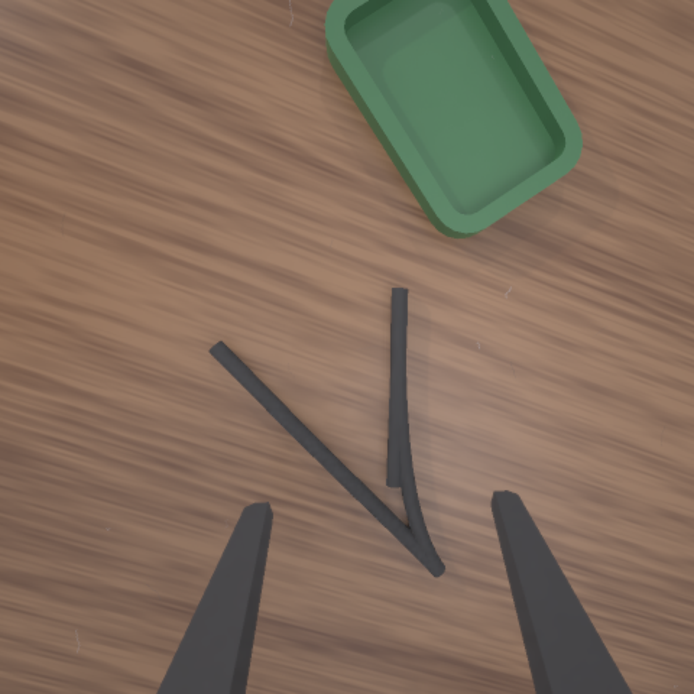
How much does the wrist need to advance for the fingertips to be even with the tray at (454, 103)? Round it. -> approx. 0.13 m
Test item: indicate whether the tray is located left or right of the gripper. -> right
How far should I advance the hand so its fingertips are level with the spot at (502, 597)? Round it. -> approx. 0.01 m
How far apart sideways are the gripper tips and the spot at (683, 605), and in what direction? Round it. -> right: 0.14 m
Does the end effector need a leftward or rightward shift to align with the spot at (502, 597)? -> right
